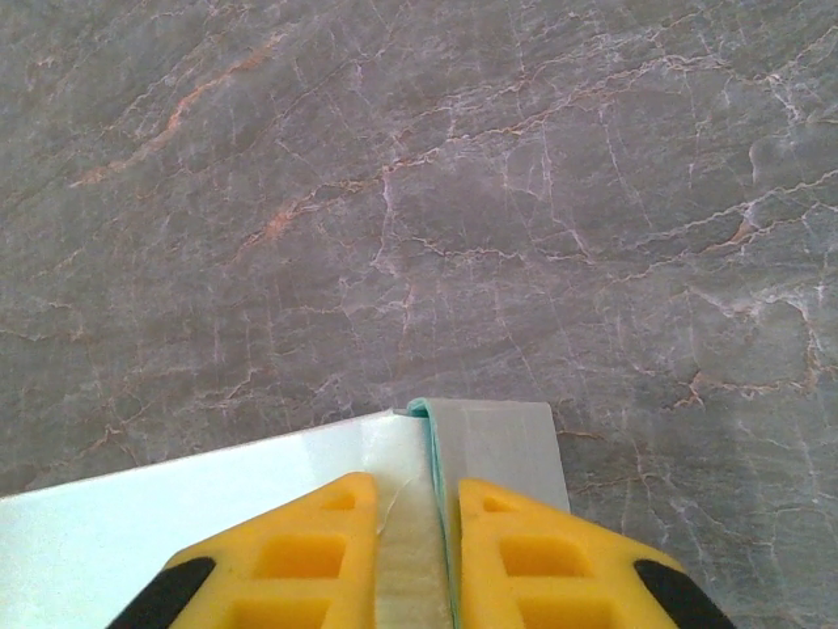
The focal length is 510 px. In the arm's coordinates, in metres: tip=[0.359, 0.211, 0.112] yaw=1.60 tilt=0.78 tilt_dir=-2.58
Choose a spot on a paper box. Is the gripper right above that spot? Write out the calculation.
Paper box: pixel (131, 511)
Going straight down, the gripper lands at: (426, 502)
Gap right in the image ≈ -0.074 m
Gap up in the image ≈ -0.007 m
Image right, in the arm's axes = (cos(yaw), sin(yaw)) = (cos(1.60), sin(1.60)) = (-0.029, 1.000)
Image up, in the arm's axes = (-sin(yaw), cos(yaw)) = (-1.000, -0.029)
Move = gap right × image right + gap up × image up = -0.074 × (-0.029, 1.000) + (-0.007) × (-1.000, -0.029) = (0.009, -0.074) m
Target = tip + move = (0.359, 0.211) + (0.009, -0.074) = (0.368, 0.137) m
Length of the move = √(0.009² + (-0.074)²) = 0.075 m
Lined up (within 0.02 m)? 0.075 ≥ 0.02, so no
